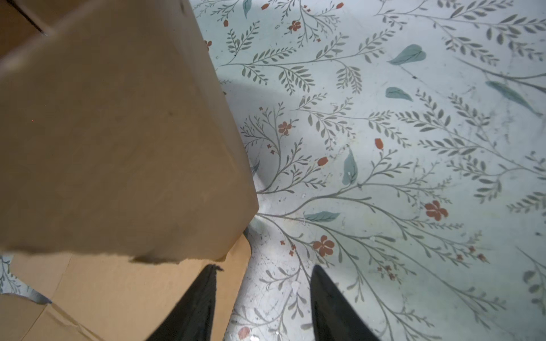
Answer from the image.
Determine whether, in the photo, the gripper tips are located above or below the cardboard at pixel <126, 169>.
Below
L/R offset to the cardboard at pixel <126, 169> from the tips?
Left 3.4 cm
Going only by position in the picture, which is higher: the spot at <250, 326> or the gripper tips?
The gripper tips
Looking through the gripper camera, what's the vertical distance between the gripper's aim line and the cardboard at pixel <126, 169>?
Up 6.5 cm
